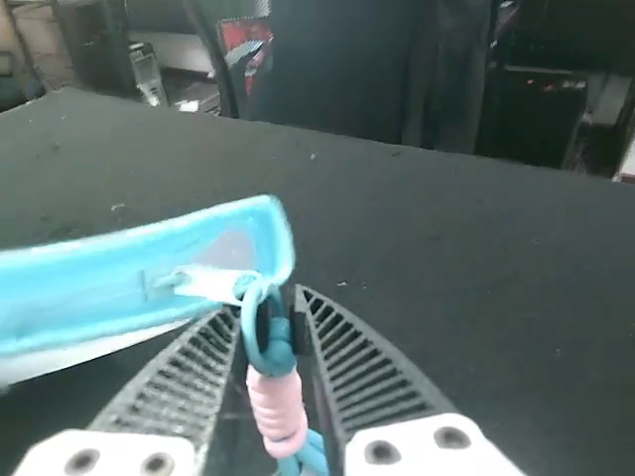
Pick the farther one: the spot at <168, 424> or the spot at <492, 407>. the spot at <492, 407>
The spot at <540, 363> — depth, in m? 0.265 m
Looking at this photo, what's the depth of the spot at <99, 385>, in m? 0.285 m
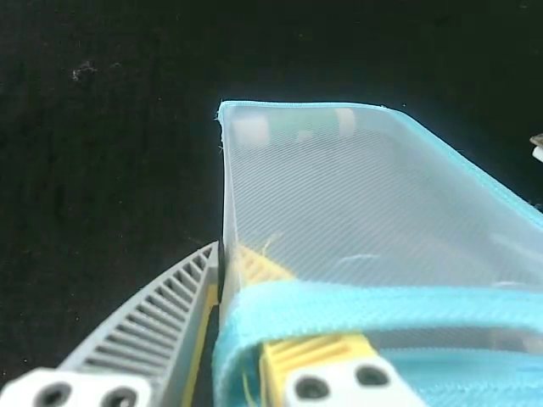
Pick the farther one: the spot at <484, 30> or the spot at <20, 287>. the spot at <484, 30>
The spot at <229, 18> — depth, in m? 0.269 m
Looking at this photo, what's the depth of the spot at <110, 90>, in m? 0.253 m
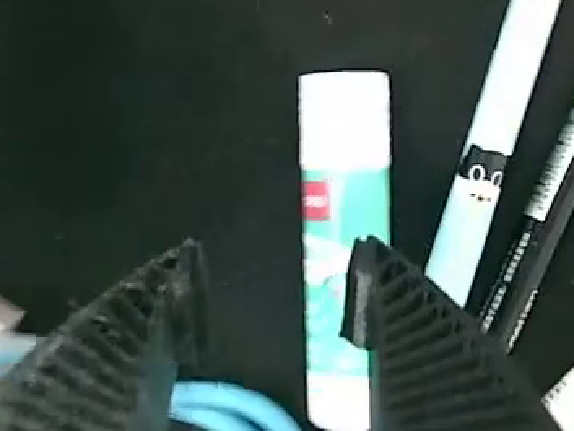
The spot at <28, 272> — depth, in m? 0.182 m
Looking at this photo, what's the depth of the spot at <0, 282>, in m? 0.182 m
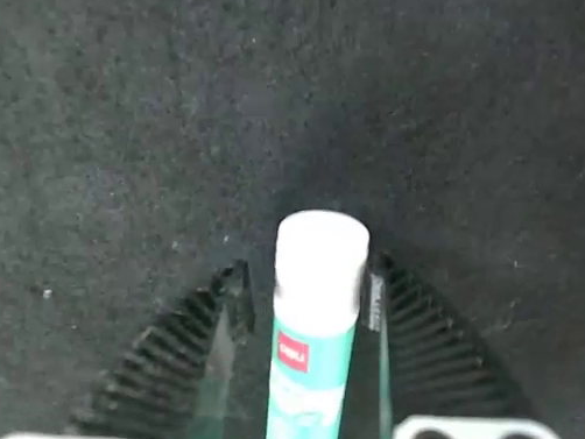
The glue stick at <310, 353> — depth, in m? 0.119 m
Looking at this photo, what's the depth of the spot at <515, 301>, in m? 0.132 m
